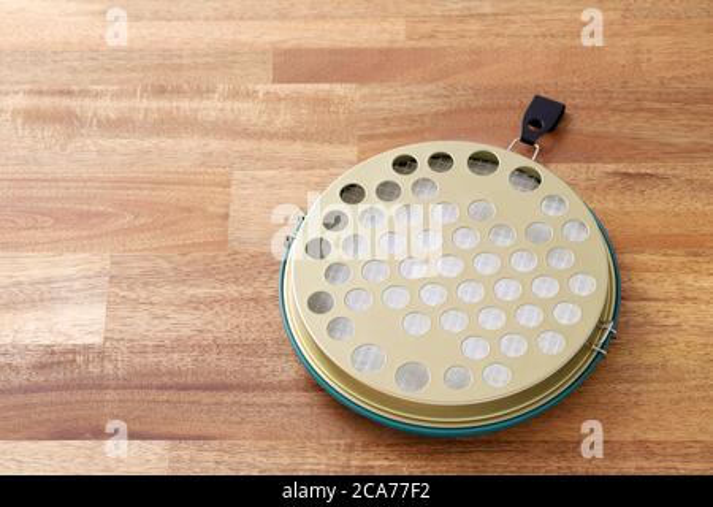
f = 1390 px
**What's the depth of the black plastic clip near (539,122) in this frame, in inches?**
24.1

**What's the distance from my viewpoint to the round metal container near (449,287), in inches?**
21.7

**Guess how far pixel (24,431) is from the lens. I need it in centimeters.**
56.4

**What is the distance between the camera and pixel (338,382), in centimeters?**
54.9

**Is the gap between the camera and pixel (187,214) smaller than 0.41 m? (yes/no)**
No

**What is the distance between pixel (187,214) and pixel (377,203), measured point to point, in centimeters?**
8.9

